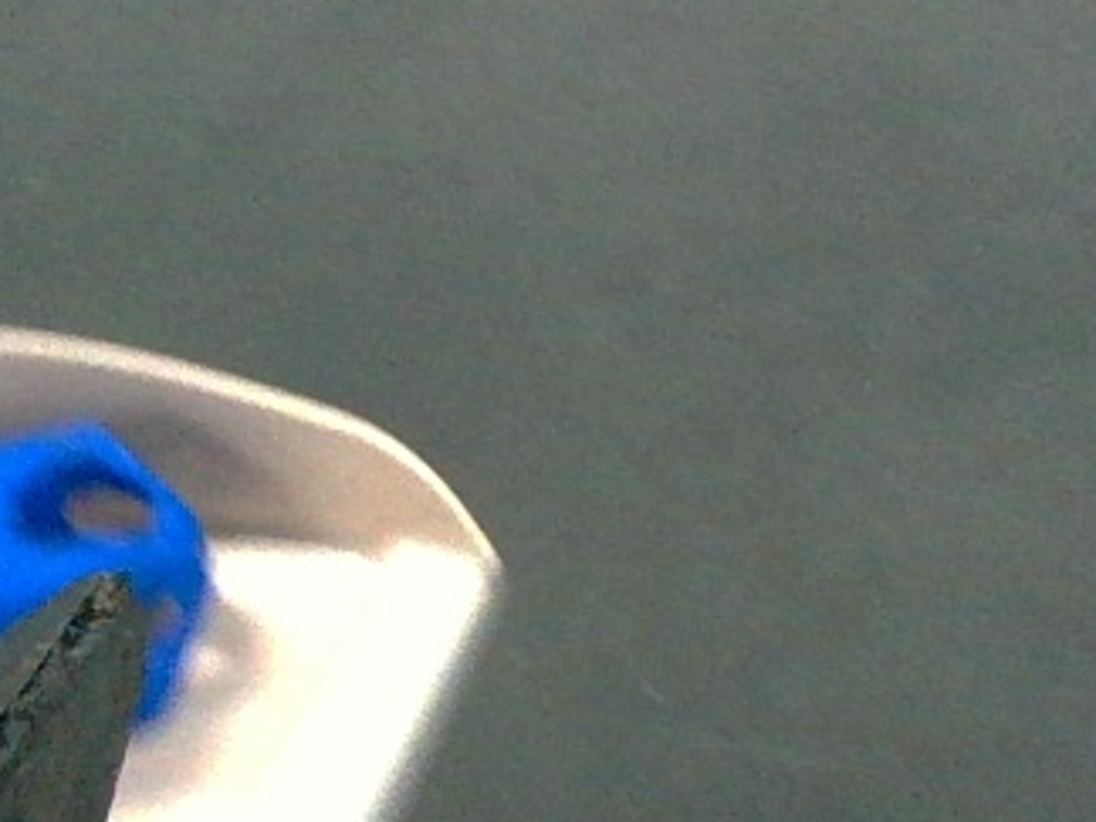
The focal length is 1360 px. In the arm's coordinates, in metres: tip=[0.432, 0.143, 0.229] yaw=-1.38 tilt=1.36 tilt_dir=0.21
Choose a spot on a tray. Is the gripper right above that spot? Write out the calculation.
Tray: pixel (312, 712)
Where the gripper would land: below the image
Gap right in the image ≈ -0.067 m
Gap up in the image ≈ 0.077 m
Image right, in the arm's axes = (cos(yaw), sin(yaw)) = (cos(-1.38), sin(-1.38)) = (0.190, -0.982)
Image up, in the arm's axes = (-sin(yaw), cos(yaw)) = (0.982, 0.190)
Move = gap right × image right + gap up × image up = -0.067 × (0.190, -0.982) + 0.077 × (0.982, 0.190) = (0.063, 0.080) m
Goal = tip + move = (0.432, 0.143) + (0.063, 0.080) = (0.495, 0.223) m
Distance to move = √(0.063² + 0.080²) = 0.102 m
Lined up (within 0.02 m)? 0.102 ≥ 0.02, so no
